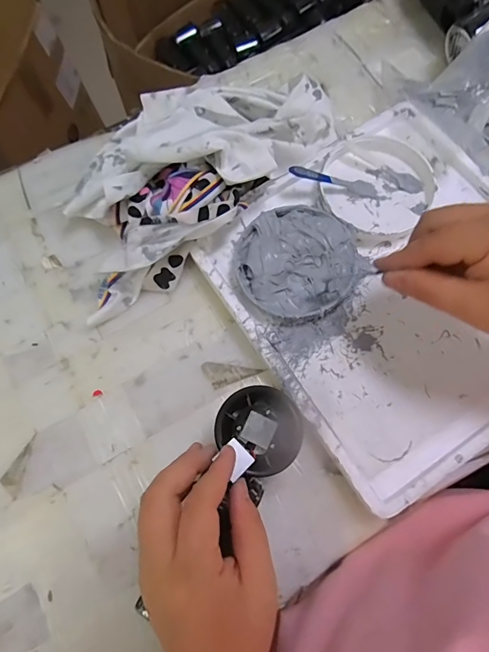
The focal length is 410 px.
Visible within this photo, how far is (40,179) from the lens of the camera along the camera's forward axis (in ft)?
1.28

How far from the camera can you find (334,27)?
44.5 cm

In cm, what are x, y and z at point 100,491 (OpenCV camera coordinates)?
(-11.1, 12.8, 31.2)

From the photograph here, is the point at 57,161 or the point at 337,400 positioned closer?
the point at 337,400

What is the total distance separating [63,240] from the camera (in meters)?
0.37

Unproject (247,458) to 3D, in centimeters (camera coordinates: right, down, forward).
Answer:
(0.2, 8.6, 26.4)

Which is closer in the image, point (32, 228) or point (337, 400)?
point (337, 400)

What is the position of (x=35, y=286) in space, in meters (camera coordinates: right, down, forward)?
(-0.184, -0.035, 0.358)

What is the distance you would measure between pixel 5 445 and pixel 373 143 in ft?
1.32

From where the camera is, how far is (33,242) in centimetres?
37.0

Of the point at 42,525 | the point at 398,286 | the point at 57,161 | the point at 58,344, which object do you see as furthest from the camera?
the point at 57,161

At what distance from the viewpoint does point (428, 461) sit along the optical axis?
297 millimetres

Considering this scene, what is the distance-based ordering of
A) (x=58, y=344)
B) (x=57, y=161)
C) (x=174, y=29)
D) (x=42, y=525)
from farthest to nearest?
1. (x=174, y=29)
2. (x=57, y=161)
3. (x=58, y=344)
4. (x=42, y=525)

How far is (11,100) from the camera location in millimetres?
819

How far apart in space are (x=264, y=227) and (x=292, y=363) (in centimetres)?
11.8

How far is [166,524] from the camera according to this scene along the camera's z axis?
0.743 feet

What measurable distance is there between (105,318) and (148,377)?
0.06 m

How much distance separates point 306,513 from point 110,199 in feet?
0.95

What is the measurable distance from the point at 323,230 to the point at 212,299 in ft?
0.36

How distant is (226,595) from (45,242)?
319mm

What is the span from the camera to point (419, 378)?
1.036 feet

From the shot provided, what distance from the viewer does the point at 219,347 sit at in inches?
13.55

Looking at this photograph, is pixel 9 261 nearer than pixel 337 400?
No
